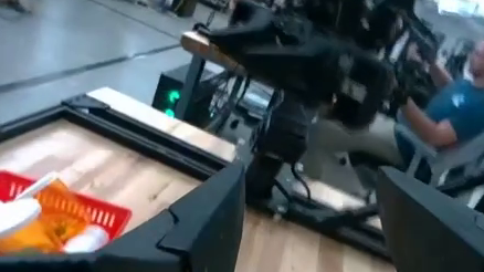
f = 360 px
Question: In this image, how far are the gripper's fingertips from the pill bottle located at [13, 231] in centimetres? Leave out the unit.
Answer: 31.0

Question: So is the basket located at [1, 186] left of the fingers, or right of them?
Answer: left

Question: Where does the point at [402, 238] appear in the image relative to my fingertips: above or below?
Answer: below

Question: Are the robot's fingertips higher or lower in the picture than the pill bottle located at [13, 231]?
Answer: higher

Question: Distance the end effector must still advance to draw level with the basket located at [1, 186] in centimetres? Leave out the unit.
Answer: 24.3

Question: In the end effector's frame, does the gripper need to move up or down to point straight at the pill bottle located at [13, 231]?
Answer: down

